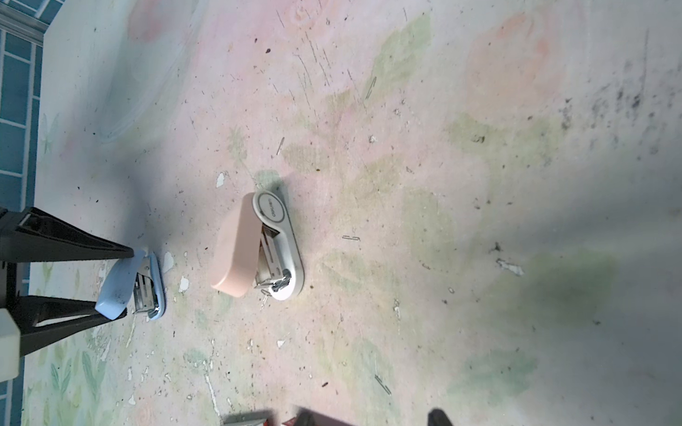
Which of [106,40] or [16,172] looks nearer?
[106,40]

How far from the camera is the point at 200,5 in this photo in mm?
330

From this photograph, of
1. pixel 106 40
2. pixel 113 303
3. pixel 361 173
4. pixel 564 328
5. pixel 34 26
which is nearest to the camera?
pixel 564 328

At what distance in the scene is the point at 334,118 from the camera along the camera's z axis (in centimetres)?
20.7

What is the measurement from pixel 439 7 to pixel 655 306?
16.1cm

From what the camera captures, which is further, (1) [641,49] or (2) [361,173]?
(2) [361,173]

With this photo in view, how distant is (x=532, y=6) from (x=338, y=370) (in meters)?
0.197

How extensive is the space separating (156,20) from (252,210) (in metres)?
0.305

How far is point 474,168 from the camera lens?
148mm

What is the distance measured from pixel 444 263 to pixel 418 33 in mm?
118

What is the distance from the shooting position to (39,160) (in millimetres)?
627

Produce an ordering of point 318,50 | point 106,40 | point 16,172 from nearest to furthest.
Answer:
point 318,50
point 106,40
point 16,172

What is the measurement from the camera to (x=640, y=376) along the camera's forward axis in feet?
0.329

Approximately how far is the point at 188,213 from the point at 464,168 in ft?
0.803

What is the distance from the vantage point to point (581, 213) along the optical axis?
0.392 ft

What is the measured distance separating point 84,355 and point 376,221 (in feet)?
1.452

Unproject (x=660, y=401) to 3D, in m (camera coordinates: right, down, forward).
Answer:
(0.112, 0.062, 0.096)

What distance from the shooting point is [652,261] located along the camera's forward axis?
104 mm

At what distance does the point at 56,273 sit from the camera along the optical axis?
0.505 metres

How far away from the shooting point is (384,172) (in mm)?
179

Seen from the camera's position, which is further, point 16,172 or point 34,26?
point 34,26

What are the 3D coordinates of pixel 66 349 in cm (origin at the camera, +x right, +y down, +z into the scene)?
(-37.5, 17.8, 45.0)

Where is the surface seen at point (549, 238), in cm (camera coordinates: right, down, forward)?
(8.7, 1.0, 12.5)
